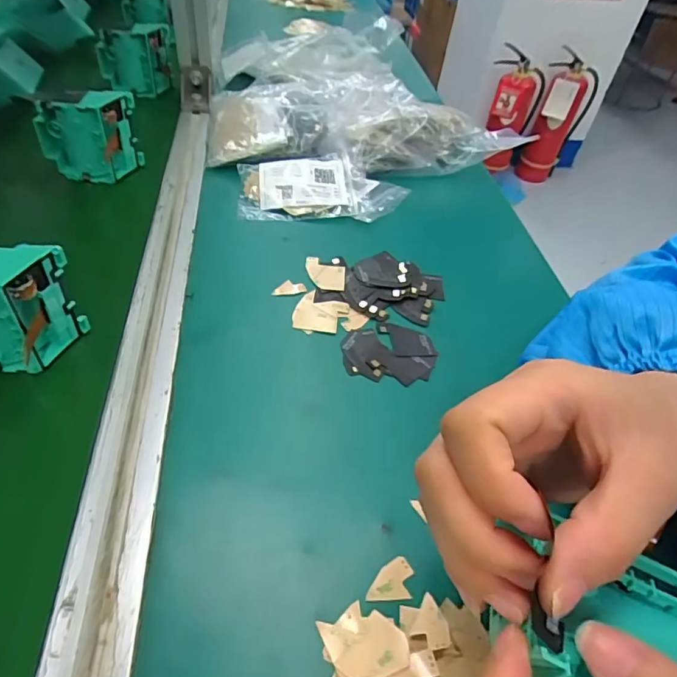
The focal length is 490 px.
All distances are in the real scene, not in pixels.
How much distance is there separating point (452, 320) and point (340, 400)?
0.380ft

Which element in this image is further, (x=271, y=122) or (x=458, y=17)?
(x=458, y=17)

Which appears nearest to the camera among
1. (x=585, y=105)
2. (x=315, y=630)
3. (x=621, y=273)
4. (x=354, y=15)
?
(x=315, y=630)

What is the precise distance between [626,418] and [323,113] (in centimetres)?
42.5

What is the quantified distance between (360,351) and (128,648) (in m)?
0.205

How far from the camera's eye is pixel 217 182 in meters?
0.456

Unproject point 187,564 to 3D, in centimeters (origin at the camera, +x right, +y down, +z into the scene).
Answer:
(-7.4, 10.9, 23.8)

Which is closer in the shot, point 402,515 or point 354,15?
point 402,515

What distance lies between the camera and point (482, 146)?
1.648ft

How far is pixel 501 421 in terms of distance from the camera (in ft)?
0.508

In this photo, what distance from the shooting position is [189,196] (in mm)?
441

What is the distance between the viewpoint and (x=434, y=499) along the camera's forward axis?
16.3cm

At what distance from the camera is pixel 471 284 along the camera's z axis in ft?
1.332

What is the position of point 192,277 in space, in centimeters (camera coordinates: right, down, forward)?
(-11.3, -4.7, 36.9)

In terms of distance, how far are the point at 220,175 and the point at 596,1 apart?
188.0 centimetres

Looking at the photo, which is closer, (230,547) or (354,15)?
(230,547)

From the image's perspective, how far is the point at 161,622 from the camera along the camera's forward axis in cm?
22.0

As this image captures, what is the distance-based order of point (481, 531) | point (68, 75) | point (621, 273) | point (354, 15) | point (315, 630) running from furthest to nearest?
point (354, 15) → point (68, 75) → point (621, 273) → point (315, 630) → point (481, 531)

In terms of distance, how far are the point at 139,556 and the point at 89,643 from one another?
0.038 m

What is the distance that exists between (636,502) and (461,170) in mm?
425

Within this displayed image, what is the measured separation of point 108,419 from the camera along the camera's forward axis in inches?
11.11

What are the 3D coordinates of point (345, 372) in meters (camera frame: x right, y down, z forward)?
(0.004, 0.022, 0.324)

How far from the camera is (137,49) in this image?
545 mm
